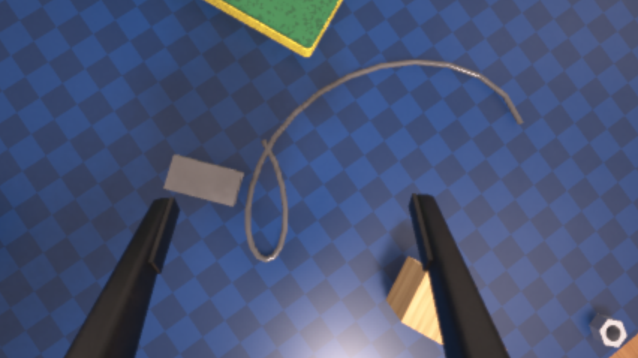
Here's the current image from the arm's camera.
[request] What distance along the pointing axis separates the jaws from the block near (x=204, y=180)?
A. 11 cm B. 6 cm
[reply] B
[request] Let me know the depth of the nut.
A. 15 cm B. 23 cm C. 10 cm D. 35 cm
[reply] B
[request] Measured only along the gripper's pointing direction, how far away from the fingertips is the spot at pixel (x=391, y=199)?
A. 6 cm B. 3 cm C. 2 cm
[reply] A
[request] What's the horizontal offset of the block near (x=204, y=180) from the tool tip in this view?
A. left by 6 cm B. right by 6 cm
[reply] A
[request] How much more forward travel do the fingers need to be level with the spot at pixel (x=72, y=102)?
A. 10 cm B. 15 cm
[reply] A
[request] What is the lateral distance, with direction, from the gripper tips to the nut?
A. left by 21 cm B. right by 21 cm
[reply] B
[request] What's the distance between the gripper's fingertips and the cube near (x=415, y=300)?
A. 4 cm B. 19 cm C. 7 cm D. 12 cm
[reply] D
